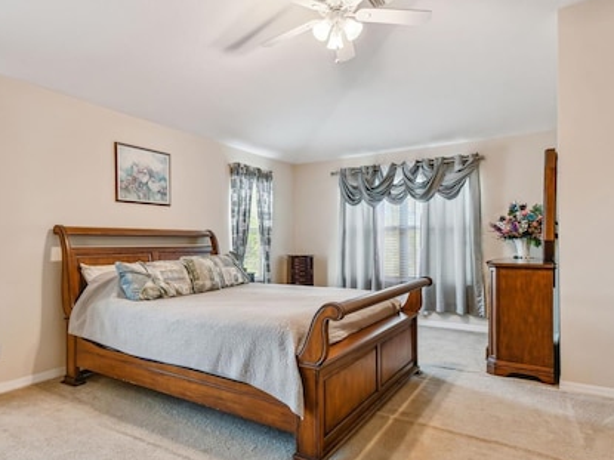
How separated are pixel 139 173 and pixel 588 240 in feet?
12.6

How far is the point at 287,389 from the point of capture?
2.07 meters

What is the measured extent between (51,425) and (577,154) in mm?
4107

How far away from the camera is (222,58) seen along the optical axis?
11.7 feet

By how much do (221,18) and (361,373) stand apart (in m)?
2.70

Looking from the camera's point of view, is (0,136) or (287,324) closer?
(287,324)

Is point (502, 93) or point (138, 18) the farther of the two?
point (502, 93)

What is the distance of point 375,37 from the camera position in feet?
12.0

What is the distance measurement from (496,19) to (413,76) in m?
0.90

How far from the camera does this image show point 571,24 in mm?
3381

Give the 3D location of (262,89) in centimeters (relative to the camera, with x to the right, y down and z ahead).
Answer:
(-49, -144, 423)

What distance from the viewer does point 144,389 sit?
9.91 ft

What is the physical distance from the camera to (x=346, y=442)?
2.34m

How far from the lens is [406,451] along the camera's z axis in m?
2.29

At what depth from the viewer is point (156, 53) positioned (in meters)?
3.25

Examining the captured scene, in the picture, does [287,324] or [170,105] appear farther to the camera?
[170,105]

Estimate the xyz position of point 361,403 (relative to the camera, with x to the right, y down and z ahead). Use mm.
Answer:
(318, 1080, 2595)

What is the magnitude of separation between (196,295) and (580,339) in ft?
9.57

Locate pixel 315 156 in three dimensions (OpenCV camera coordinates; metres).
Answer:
(0.08, -1.10, 6.27)

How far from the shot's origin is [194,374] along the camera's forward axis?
2.45 m

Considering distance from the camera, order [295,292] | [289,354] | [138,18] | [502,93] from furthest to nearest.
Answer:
1. [502,93]
2. [295,292]
3. [138,18]
4. [289,354]

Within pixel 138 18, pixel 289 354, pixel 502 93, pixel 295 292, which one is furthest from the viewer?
pixel 502 93

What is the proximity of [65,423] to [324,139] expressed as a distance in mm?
4484
